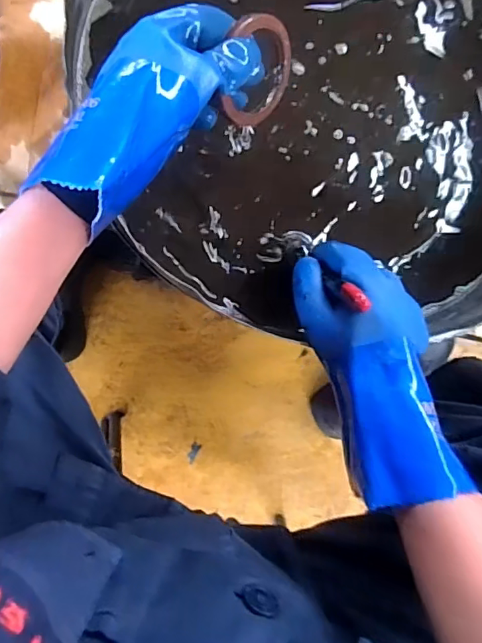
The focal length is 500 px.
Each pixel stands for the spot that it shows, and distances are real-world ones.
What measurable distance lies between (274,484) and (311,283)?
518 millimetres

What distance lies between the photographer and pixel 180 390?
2.853 feet

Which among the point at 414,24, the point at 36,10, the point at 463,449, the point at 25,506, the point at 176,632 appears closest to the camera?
the point at 176,632

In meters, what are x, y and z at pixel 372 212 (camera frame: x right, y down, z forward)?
(0.145, -0.127, 0.583)

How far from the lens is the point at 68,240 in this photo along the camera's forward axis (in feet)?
1.048

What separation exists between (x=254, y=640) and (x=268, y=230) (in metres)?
0.380

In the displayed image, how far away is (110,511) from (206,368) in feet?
1.387

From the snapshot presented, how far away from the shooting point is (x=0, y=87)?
2.064 ft

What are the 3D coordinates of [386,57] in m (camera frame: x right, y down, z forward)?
(0.165, -0.305, 0.565)

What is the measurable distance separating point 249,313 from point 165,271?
0.104 meters

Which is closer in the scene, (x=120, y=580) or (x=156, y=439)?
(x=120, y=580)

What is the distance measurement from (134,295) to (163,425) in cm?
22.1

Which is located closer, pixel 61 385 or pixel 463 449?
pixel 61 385

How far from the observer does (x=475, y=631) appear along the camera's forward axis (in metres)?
0.355

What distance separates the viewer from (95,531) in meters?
0.325

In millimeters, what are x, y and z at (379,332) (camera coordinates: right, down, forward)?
(109, 5, 436)

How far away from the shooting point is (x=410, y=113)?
22.51 inches

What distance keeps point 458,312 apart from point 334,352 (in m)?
0.185

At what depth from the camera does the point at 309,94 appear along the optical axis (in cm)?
55.5

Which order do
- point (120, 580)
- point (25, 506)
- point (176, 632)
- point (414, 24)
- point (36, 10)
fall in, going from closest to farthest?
1. point (176, 632)
2. point (120, 580)
3. point (25, 506)
4. point (414, 24)
5. point (36, 10)

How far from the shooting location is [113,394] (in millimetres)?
843

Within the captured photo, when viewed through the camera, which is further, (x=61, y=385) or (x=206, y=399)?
(x=206, y=399)

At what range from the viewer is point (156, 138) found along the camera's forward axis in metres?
0.311
